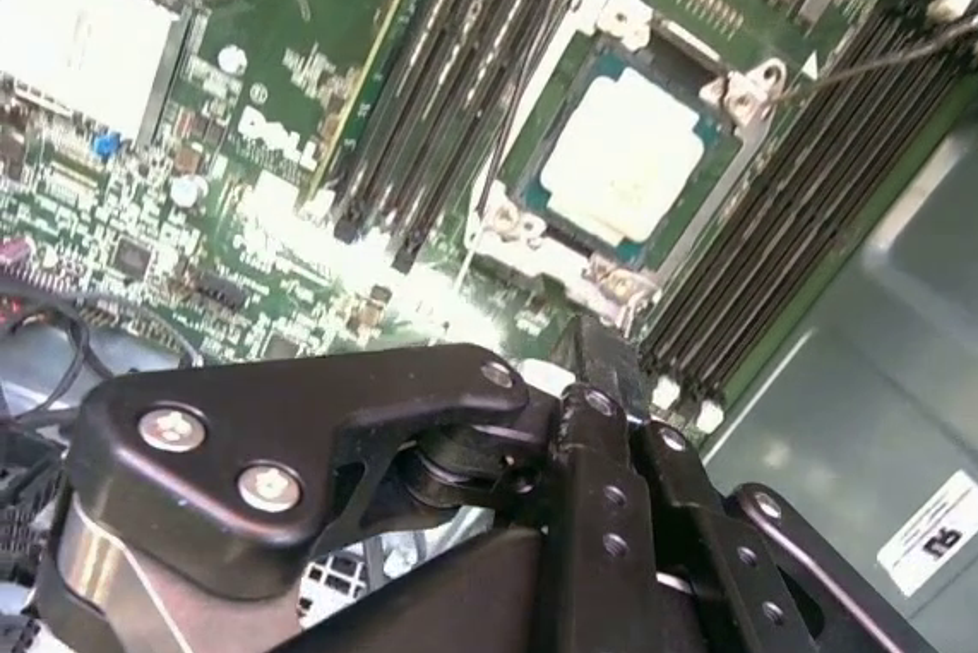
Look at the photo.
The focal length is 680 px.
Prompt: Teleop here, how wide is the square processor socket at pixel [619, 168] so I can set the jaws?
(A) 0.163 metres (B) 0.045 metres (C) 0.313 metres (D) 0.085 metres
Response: B

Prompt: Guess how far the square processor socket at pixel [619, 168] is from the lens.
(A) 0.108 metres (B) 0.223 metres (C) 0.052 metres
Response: B

